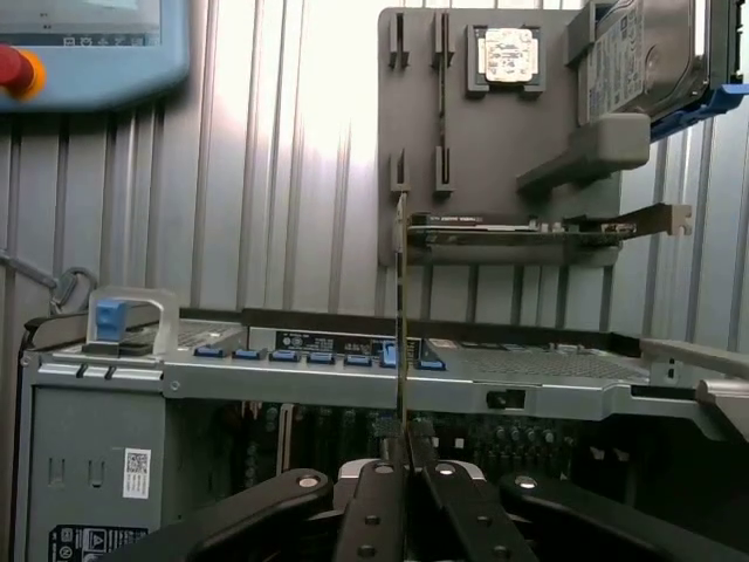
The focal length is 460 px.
Query: Turned upside down by a half turn, would the image show the square silver processor chip at pixel x=510, y=47 in its right half?
Result: no
Query: If the image were mirrored left-to-right, which side would the square silver processor chip at pixel x=510, y=47 be on relative to the hard drive, left or right?
Result: right
Query: Which border of the image, left or right, is nearer to the hard drive?
Result: right
